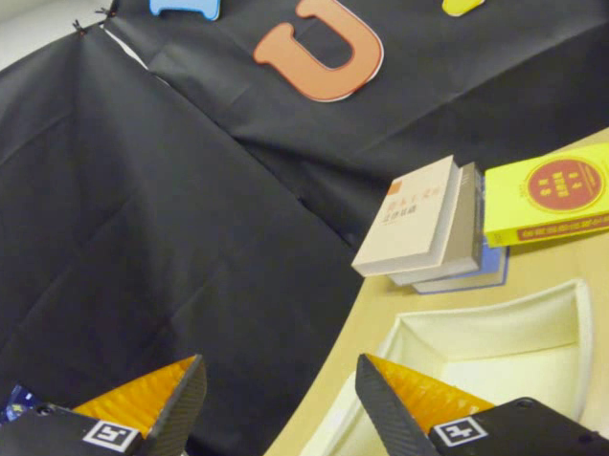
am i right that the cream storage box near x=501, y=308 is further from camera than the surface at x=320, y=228 No
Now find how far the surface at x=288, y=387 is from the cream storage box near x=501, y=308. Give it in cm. Around 90.7 centimetres.
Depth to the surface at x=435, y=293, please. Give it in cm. It's 49.5 centimetres away.
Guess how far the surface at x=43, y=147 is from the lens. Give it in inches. Roughly 28.1 inches.
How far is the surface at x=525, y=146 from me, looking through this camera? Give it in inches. Its depth is about 23.8 inches.
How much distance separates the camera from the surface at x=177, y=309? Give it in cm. It's roughly 85.2 centimetres from the lens.
